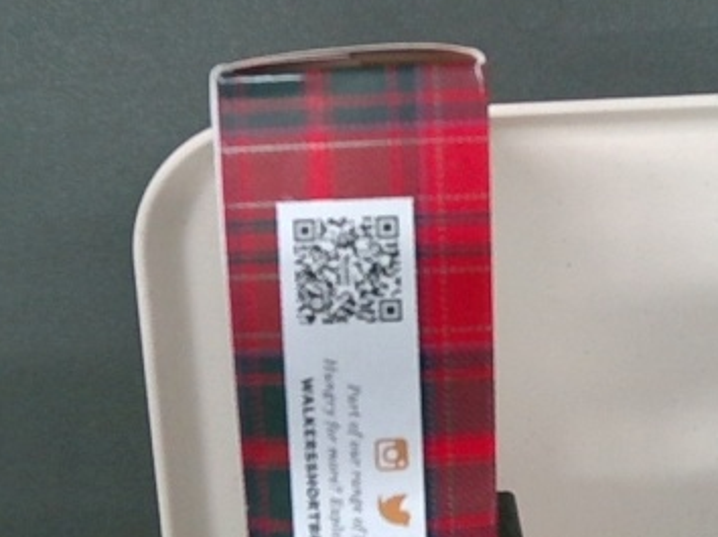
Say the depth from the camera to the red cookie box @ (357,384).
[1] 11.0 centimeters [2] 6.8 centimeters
[1] 11.0 centimeters
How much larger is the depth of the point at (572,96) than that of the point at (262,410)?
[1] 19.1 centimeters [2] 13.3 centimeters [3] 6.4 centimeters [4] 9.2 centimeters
[4] 9.2 centimeters
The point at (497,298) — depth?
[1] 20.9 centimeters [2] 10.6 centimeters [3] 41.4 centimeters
[1] 20.9 centimeters
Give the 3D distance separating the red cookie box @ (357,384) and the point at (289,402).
1.0 centimeters.
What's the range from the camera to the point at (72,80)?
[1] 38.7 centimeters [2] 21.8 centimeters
[2] 21.8 centimeters
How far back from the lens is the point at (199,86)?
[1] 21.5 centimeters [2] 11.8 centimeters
[1] 21.5 centimeters
